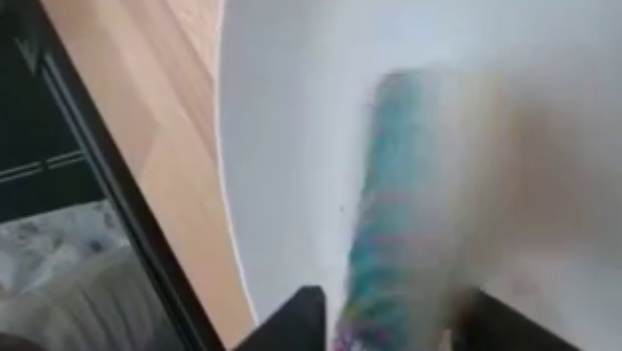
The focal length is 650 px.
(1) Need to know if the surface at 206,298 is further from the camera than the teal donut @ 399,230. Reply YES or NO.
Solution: YES
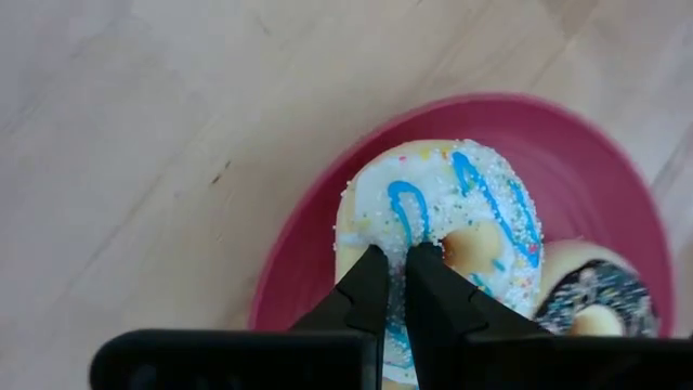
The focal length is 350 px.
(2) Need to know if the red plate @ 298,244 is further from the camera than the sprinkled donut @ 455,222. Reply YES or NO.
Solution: YES
